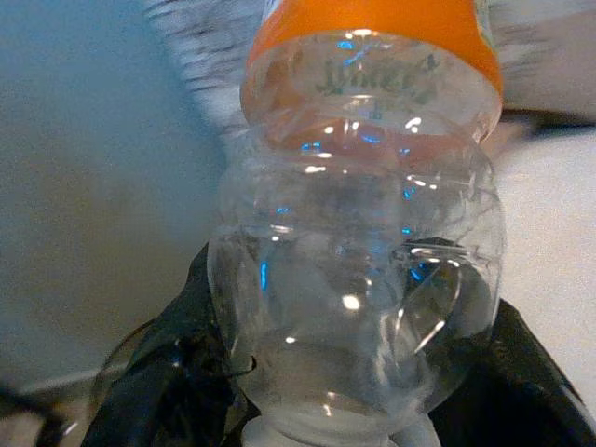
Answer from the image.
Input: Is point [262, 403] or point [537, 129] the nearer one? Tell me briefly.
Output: Going with point [262, 403].
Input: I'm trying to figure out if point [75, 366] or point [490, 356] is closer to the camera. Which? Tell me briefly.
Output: Point [490, 356].
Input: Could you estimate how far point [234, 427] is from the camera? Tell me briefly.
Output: Somewhere near 7.1 cm.
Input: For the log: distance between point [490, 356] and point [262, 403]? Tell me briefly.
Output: approx 4.0 cm
